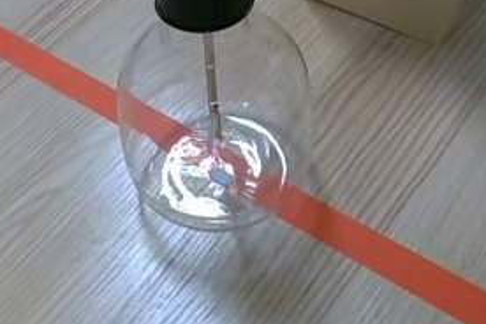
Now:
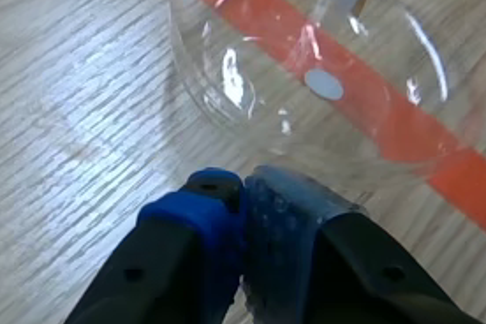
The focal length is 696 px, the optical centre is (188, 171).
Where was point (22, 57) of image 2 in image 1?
[60, 197]
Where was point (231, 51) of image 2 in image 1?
[170, 170]
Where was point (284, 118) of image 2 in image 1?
[201, 200]
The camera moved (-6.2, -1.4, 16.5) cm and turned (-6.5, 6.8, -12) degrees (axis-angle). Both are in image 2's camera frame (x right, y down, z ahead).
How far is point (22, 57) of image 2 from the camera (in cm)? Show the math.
Match in image 1: (60, 197)
Lens distortion: small
With the camera's turn undone = (60, 197) rotated by (6.5, -6.8, 12) degrees = (-22, 81)
Disparity in x = -22 - 22 = -44 px
Pixels from centre = -22 - 188 = -210 px
Depth = (focal length * move right - pixels from centre * move ahead) / disparity = (696 * (-6.2) - (-210) * 16.5) / (-44) = (-4315.2 - (-3465)) / (-44) = -850.2 / (-44) = 19.3 cm
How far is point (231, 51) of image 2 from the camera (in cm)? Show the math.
Match in image 1: (170, 170)
Lens distortion: small
With the camera's turn undone = (170, 170) rotated by (6.5, -6.8, 12) degrees = (96, 78)
Disparity in x = 96 - 231 = -135 px
Pixels from centre = 96 - 188 = -92 px
Depth = (focal length * move right - pixels from centre * move ahead) / disparity = (696 * (-6.2) - (-92) * 16.5) / (-135) = (-4315.2 - (-1518)) / (-135) = -2797.2 / (-135) = 20.7 cm
